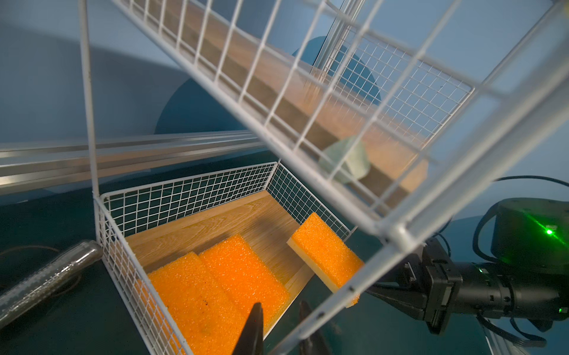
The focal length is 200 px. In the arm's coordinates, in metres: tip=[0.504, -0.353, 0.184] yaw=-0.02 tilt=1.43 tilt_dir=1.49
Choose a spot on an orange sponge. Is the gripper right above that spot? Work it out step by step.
Orange sponge: at (315, 242)
Where the gripper would land: (279, 308)
Offset right in the image ≈ 0.096 m
Offset up in the image ≈ 0.143 m
Image right, in the arm's axes = (cos(yaw), sin(yaw)) = (cos(-0.02), sin(-0.02)) = (1.000, -0.020)
Image up, in the arm's axes = (-sin(yaw), cos(yaw)) = (0.020, 1.000)
Move = offset right × image right + offset up × image up = 0.096 × (1.000, -0.020) + 0.143 × (0.020, 1.000) = (0.099, 0.141) m
Goal = tip + move = (0.504, -0.353) + (0.099, 0.141) = (0.603, -0.212) m
Length of the move = √(0.099² + 0.141²) = 0.172 m
Lined up (within 0.02 m)? 0.172 ≥ 0.02, so no
